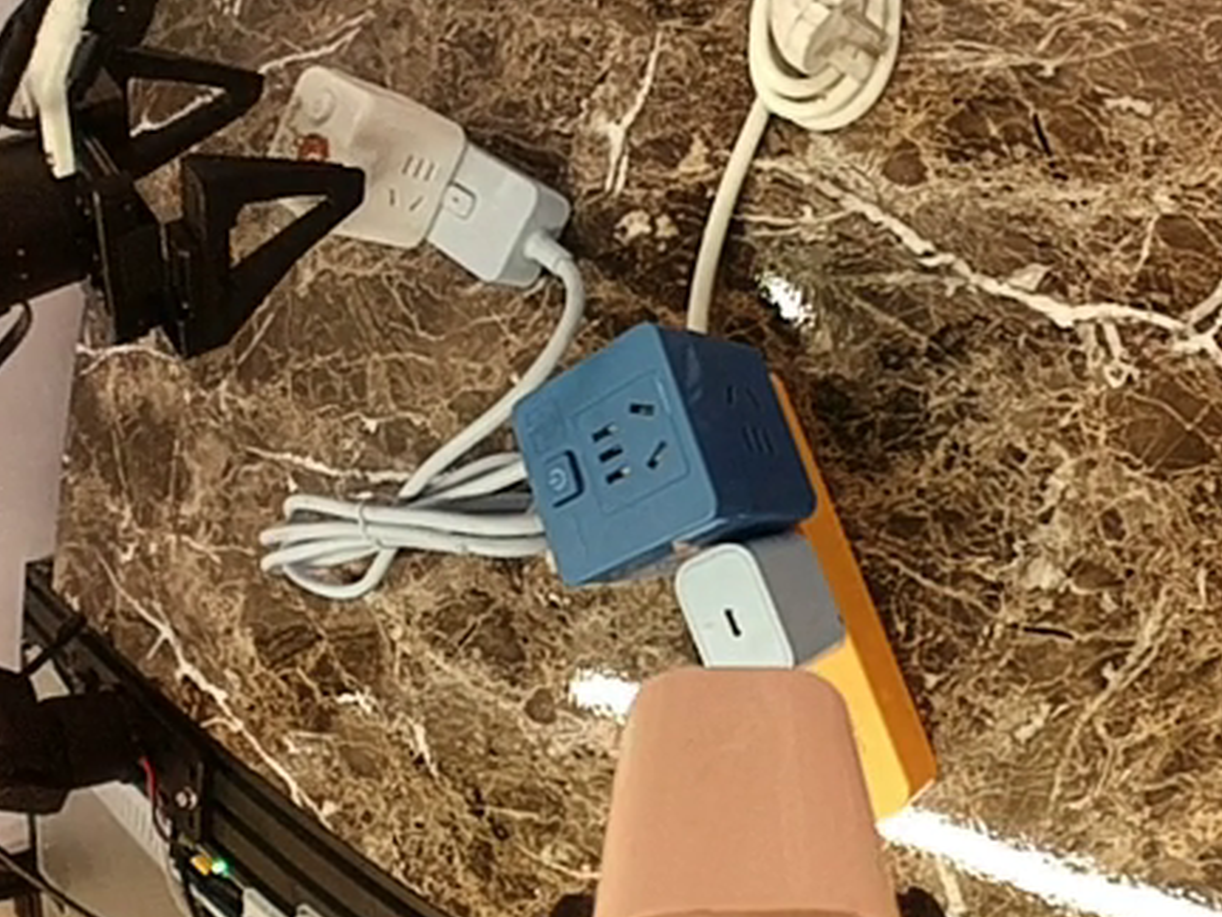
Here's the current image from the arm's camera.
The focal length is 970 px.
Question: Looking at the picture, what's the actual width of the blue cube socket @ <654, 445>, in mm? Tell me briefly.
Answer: 78 mm wide.

